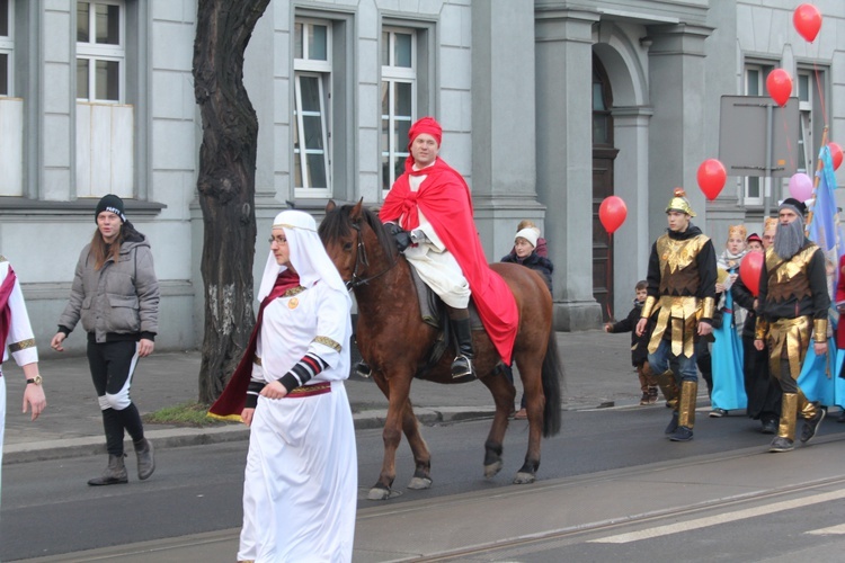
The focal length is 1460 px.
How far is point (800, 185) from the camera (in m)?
16.38
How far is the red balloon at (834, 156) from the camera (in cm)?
1729.7
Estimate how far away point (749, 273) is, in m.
12.93
